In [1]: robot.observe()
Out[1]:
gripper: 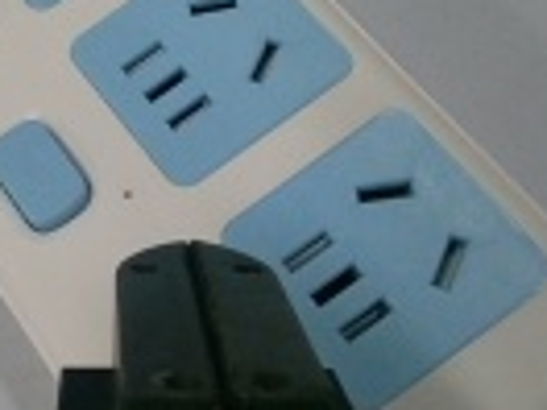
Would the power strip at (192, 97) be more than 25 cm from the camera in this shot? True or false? False
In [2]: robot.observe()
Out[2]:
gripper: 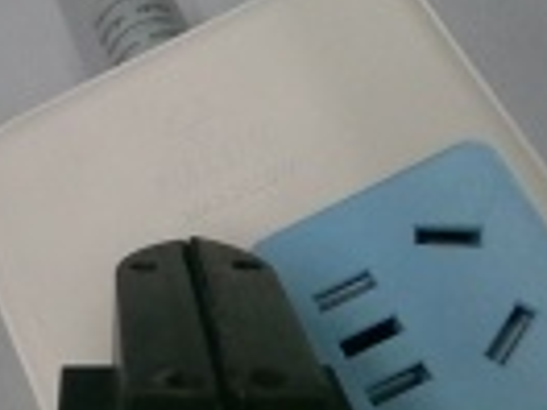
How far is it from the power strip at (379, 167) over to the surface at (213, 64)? I'd say 2.7 cm.
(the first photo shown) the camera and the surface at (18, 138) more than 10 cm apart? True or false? True
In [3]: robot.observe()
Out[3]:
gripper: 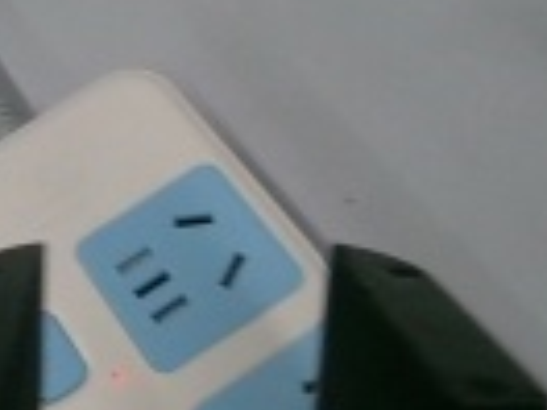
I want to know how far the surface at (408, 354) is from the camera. 8.4 cm.
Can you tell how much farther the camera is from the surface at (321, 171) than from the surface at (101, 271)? I'd say 4.5 cm.
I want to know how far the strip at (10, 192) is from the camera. Estimated at 18.5 cm.
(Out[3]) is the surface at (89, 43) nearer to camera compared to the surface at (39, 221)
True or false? False
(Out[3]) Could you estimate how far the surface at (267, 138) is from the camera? 22.5 cm, roughly.
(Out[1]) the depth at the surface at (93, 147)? I'd estimate 14.1 cm.
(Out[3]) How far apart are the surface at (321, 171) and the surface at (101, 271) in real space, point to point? Just about 6.6 cm.
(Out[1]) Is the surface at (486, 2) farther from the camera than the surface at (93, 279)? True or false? True
